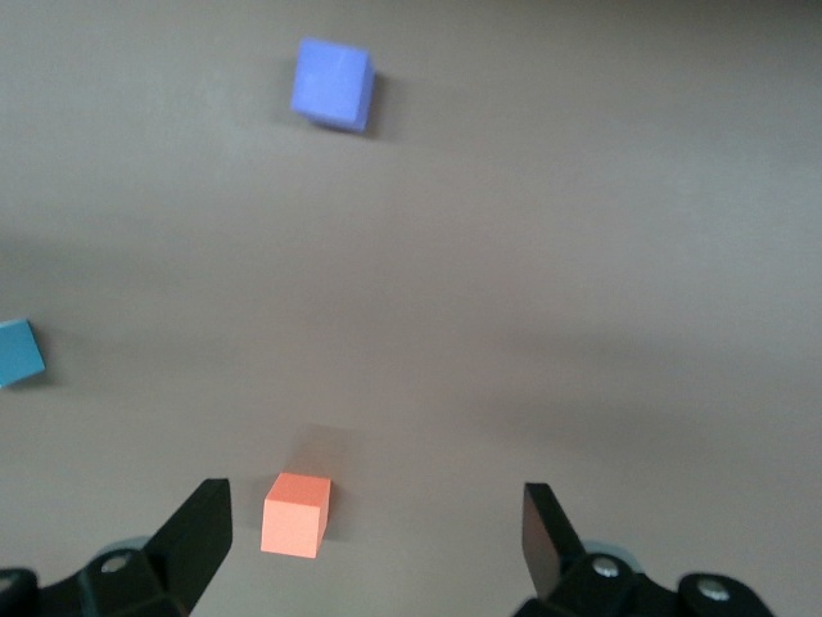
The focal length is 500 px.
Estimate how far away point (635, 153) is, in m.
0.501
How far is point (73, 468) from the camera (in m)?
0.589
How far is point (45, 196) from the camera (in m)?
0.526
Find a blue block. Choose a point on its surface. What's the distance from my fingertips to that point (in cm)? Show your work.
Where the fingertips would meet: pixel (381, 491), depth ≈ 16.4 cm
Blue block: pixel (21, 360), depth ≈ 53.9 cm
Ahead = object depth - fingertip depth = 53.9 - 16.4 = 37.5 cm
Right of the fingertips ≈ -41.9 cm
Down from the fingertips ≈ -0.5 cm
Distance = sqrt(ahead^2 + right^2 + down^2) = sqrt(37.5^2 + (-41.9)^2 + (-0.5)^2) = 56.2 cm
